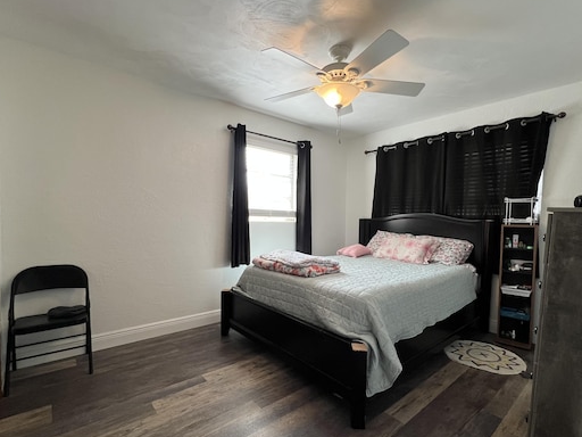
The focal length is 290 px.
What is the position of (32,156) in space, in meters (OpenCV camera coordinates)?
(-1.97, -0.46, 2.39)

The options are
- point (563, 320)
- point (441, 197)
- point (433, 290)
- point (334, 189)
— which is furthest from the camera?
point (334, 189)

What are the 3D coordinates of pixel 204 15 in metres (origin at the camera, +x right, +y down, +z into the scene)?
(-0.53, -1.25, 1.91)

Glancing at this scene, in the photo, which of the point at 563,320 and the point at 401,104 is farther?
the point at 401,104

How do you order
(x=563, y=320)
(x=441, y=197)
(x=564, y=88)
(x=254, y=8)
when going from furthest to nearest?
(x=441, y=197), (x=564, y=88), (x=254, y=8), (x=563, y=320)

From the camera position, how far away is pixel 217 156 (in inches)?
130

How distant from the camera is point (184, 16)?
6.33 ft

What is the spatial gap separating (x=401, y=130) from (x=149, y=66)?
303 cm

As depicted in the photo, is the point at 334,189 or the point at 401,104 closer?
the point at 401,104

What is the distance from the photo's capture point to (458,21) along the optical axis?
5.96ft

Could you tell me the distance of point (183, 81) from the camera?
2.86 meters

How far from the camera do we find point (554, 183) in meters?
2.64

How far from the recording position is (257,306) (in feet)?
8.16

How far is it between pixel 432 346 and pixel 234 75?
9.28ft

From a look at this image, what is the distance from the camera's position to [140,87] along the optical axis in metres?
2.85

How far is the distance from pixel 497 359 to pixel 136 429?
2724mm

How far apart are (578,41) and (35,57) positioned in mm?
3950

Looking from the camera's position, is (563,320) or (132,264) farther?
(132,264)

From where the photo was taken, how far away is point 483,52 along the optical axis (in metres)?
2.14

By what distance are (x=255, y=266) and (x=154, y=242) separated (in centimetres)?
103

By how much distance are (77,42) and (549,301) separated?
334 cm

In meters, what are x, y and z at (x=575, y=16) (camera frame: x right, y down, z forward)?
(1.72, -1.21, 1.70)

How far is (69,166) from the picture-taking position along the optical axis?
8.30 ft
